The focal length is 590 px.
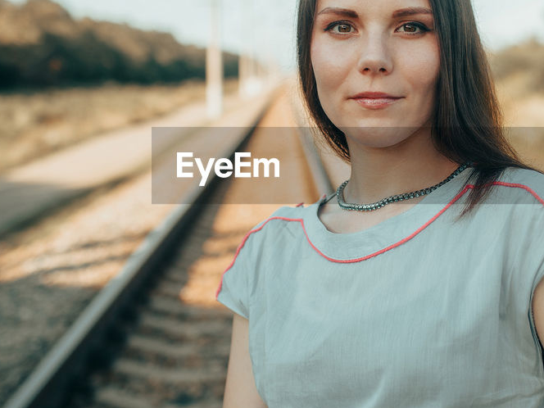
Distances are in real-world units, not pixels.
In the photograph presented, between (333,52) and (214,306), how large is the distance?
13.6 ft

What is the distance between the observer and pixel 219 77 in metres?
25.2

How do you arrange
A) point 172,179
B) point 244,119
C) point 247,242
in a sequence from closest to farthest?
point 247,242 < point 172,179 < point 244,119

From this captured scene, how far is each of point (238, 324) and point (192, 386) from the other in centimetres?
263

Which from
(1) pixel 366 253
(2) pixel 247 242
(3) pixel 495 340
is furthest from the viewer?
(2) pixel 247 242

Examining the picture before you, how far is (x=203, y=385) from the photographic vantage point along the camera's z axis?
3.96 meters

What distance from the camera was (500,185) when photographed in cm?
112

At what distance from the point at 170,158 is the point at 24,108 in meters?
13.1

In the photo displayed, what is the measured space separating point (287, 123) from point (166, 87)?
42296mm

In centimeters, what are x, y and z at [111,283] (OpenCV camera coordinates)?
(-137, 67, 523)

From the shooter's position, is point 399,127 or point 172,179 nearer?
point 399,127

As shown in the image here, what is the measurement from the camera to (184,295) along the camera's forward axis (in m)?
5.45

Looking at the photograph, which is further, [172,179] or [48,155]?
[48,155]

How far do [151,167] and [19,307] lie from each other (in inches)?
316

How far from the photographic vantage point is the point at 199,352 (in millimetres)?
4391

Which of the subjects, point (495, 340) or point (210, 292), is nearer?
point (495, 340)

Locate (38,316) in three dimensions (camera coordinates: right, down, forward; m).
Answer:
(-2.00, 0.96, 5.33)

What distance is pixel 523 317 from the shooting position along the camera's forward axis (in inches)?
40.3

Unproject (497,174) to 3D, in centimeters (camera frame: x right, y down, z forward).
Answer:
(45, -6, 117)

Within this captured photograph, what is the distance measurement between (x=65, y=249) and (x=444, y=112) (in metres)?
6.67

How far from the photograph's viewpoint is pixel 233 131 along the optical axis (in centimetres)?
1769

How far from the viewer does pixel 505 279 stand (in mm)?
1027

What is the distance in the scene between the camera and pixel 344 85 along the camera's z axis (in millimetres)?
1281
